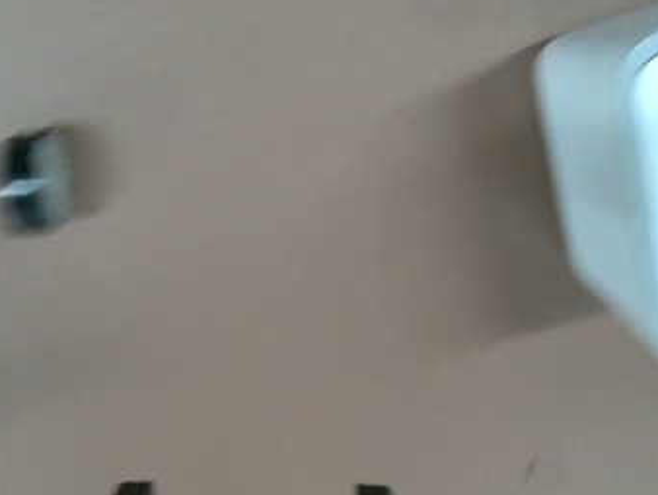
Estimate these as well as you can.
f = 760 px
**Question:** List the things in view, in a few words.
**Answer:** small dark and grey object, white rounded object, two black gripper tips, brownish surface

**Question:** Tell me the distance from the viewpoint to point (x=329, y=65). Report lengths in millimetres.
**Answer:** ~409 mm

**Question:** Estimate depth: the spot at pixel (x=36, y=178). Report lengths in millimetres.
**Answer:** ~373 mm

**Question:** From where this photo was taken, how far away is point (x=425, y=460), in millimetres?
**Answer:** ~487 mm

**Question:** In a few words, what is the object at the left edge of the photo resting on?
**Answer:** a plain brownish surface

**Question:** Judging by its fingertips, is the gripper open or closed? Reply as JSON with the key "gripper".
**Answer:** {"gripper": "open"}

